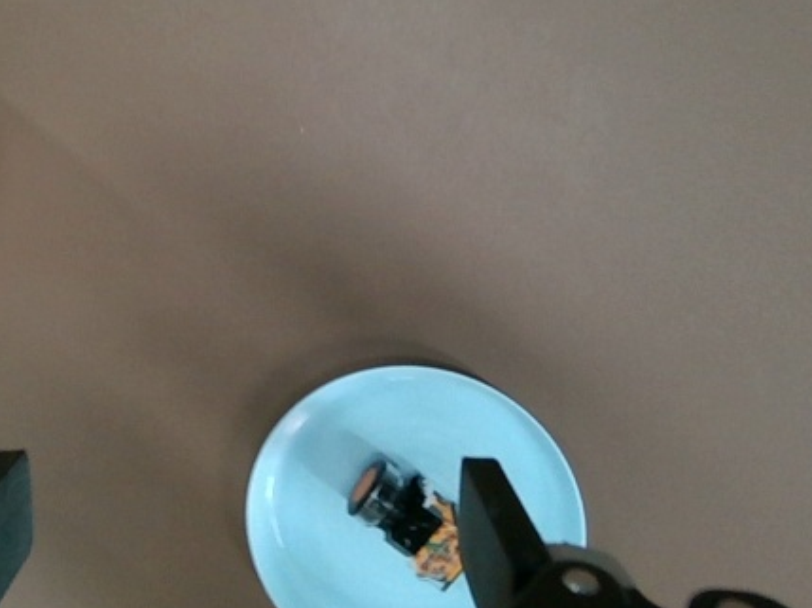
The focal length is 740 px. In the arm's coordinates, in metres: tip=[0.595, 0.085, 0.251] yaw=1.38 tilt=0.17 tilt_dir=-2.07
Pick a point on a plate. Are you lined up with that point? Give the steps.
Plate: pixel (315, 548)
Going straight down, the gripper lands at: (350, 284)
Offset right in the picture ≈ -0.022 m
Offset up in the picture ≈ -0.156 m
Picture right, in the arm's axes = (cos(yaw), sin(yaw)) = (cos(1.38), sin(1.38)) = (0.190, 0.982)
Picture up, in the arm's axes = (-sin(yaw), cos(yaw)) = (-0.982, 0.190)
Move = offset right × picture right + offset up × picture up = -0.022 × (0.190, 0.982) + (-0.156) × (-0.982, 0.190) = (0.149, -0.051) m
New position = tip + move = (0.595, 0.085) + (0.149, -0.051) = (0.744, 0.034) m
Distance to move = √(0.149² + (-0.051)²) = 0.157 m
Lined up (within 0.02 m)? 0.157 ≥ 0.02, so no
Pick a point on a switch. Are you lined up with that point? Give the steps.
Switch: pixel (404, 502)
Going straight down, the gripper lands at: (350, 284)
Offset right in the picture ≈ 0.029 m
Offset up in the picture ≈ -0.116 m
Picture right, in the arm's axes = (cos(yaw), sin(yaw)) = (cos(1.38), sin(1.38)) = (0.190, 0.982)
Picture up, in the arm's axes = (-sin(yaw), cos(yaw)) = (-0.982, 0.190)
Move = offset right × picture right + offset up × picture up = 0.029 × (0.190, 0.982) + (-0.116) × (-0.982, 0.190) = (0.119, 0.006) m
New position = tip + move = (0.595, 0.085) + (0.119, 0.006) = (0.714, 0.091) m
Distance to move = √(0.119² + 0.006²) = 0.119 m
Lined up (within 0.02 m)? 0.119 ≥ 0.02, so no
